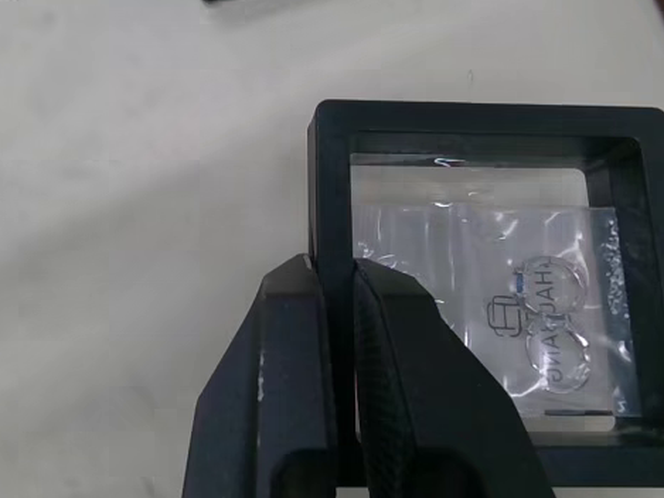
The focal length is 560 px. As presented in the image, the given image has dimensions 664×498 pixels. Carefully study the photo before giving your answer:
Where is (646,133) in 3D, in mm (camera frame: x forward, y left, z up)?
(102, -56, 21)

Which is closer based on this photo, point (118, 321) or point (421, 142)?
point (421, 142)

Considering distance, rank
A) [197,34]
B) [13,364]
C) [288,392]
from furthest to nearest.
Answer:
[197,34] → [13,364] → [288,392]

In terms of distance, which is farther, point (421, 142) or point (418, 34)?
point (418, 34)

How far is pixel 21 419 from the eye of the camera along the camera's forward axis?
0.389ft

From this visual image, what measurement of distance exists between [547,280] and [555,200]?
0.021m

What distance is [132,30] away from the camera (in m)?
0.142

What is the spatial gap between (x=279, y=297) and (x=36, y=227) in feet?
0.277

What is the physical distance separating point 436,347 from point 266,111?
91 mm

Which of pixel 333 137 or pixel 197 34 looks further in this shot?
pixel 197 34

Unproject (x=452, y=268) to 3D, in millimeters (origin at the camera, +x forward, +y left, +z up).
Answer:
(104, -22, -4)

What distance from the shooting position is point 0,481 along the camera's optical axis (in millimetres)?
116

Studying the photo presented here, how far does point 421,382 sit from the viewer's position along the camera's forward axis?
0.066 metres

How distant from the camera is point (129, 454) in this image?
0.120 metres

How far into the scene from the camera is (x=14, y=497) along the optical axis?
0.115 metres

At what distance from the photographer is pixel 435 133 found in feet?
0.328

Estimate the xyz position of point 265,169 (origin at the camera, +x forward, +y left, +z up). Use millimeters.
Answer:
(137, 17, 20)

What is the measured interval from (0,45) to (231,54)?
61mm

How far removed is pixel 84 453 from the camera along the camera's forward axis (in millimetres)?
119

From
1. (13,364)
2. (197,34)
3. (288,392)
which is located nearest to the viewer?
(288,392)

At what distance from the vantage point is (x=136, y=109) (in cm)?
13.7

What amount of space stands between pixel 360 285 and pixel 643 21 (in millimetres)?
135
